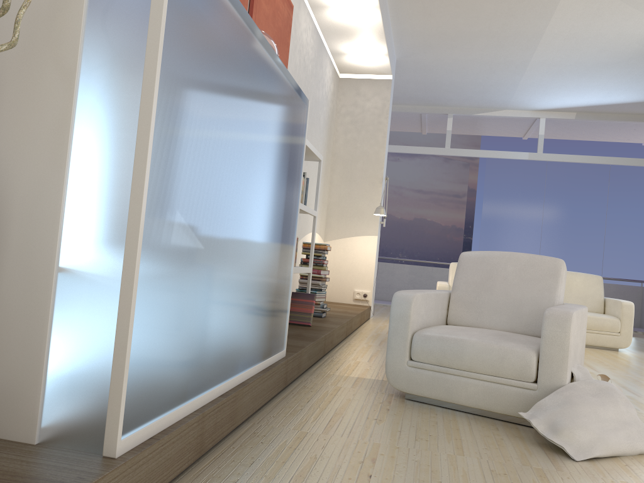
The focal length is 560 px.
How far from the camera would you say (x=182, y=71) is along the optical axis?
1541 mm

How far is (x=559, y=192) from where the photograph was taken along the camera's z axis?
30.9 feet

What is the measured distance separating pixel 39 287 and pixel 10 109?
48cm

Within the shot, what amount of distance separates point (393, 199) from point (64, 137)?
14.1m

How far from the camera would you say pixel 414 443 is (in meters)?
2.25

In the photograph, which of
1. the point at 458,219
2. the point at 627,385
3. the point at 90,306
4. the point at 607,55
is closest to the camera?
the point at 90,306

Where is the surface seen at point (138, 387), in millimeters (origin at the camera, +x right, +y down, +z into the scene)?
(-479, 379, 1452)

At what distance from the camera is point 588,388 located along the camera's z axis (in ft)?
8.38

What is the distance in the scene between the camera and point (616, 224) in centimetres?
922

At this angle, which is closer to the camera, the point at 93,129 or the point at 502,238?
the point at 93,129

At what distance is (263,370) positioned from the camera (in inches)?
102

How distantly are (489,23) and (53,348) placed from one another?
6.26 m

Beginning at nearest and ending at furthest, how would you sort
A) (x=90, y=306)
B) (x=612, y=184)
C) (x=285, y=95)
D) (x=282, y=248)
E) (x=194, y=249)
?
(x=90, y=306), (x=194, y=249), (x=285, y=95), (x=282, y=248), (x=612, y=184)

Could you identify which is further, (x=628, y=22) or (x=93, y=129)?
(x=628, y=22)

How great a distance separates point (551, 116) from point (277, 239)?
27.0ft

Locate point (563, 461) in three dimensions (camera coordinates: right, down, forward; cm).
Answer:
(95, 86, 219)

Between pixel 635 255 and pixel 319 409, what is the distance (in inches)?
328

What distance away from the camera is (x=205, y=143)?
68.4 inches

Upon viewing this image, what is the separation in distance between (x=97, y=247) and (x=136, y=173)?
21cm

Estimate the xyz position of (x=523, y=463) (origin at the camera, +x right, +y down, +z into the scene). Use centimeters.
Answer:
(77, 85, 213)

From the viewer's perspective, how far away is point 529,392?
2.65m

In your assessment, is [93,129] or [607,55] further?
[607,55]

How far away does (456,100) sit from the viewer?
368 inches
